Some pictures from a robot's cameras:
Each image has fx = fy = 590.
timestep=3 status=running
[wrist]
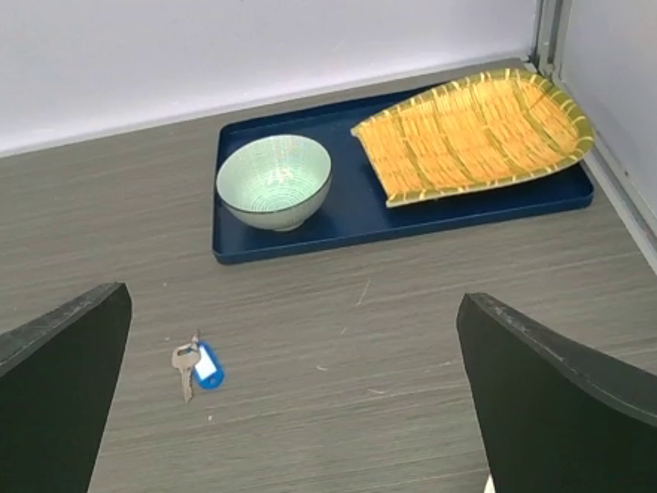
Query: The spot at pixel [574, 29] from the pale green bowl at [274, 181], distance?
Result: Somewhere around 38.3 centimeters.
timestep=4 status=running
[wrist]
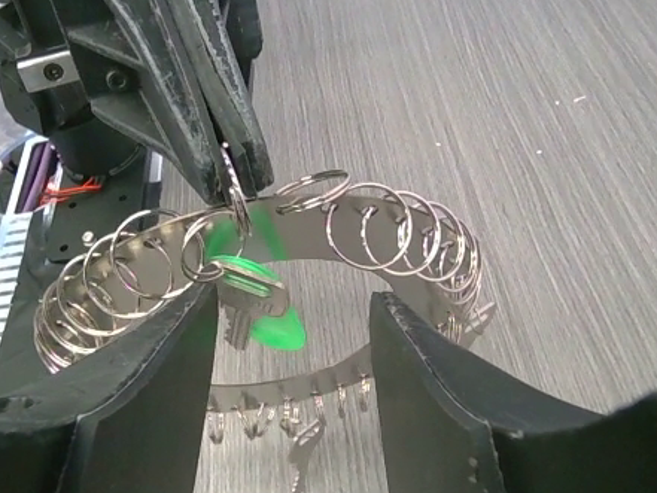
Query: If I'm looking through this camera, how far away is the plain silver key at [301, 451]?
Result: Looks like 32.1 centimeters.
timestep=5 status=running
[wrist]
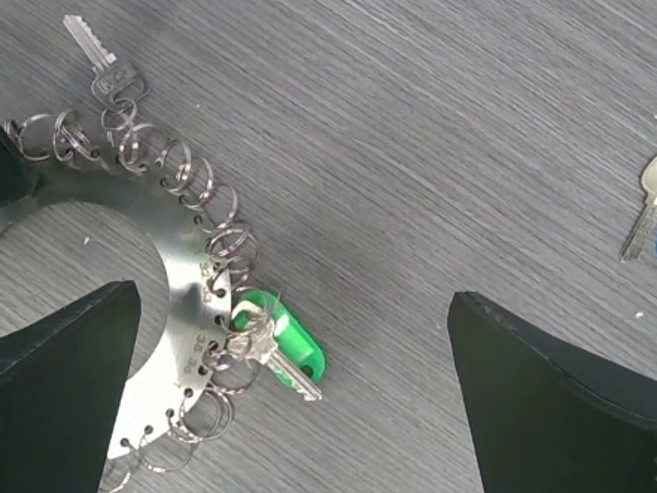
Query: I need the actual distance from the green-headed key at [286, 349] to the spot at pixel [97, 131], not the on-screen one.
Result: Just about 12.9 centimeters.
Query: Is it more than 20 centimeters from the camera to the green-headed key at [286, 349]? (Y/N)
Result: Y
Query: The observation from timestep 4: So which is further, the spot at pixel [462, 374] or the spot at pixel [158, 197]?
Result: I think the spot at pixel [158, 197].
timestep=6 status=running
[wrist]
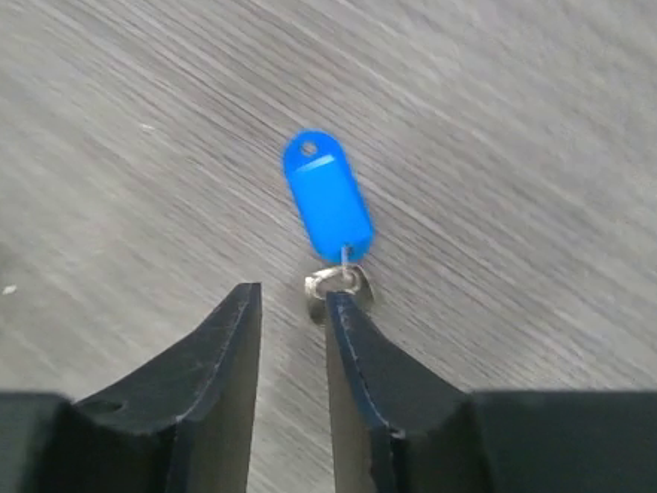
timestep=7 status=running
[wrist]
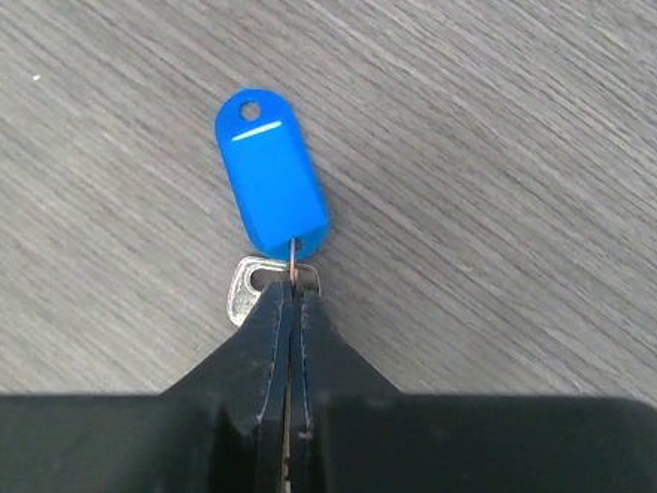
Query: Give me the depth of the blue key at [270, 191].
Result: Somewhere near 15.4 centimeters.
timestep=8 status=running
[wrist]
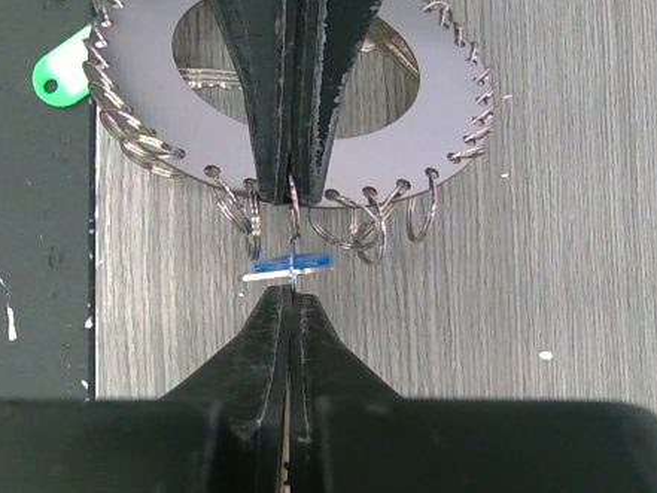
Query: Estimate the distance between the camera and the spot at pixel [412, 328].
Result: 24.9 centimeters or so.
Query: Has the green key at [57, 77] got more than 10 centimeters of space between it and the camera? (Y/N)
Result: Y
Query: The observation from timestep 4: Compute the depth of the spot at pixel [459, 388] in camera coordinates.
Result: It's about 8.4 centimeters away.
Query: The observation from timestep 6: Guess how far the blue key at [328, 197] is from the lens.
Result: The depth is 20.3 centimeters.
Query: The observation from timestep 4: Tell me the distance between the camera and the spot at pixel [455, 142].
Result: Maybe 44.4 centimeters.
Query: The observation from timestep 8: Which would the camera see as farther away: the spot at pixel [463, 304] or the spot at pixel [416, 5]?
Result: It's the spot at pixel [463, 304].
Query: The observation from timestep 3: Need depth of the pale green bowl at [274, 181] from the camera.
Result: Roughly 57.4 centimeters.
